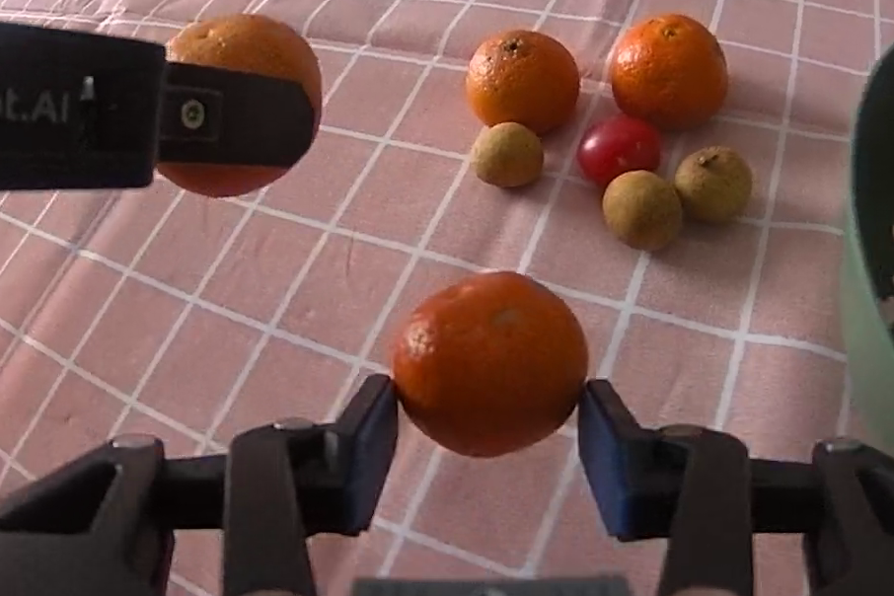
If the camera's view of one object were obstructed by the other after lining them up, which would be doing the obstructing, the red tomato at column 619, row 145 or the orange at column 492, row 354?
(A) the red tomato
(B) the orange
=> (B) the orange
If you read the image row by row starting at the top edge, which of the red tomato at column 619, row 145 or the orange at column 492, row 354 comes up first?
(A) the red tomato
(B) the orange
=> (A) the red tomato
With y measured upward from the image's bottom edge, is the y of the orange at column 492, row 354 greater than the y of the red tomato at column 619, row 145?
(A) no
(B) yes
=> (A) no
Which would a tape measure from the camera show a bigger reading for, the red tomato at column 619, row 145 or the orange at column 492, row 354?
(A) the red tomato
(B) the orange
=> (A) the red tomato
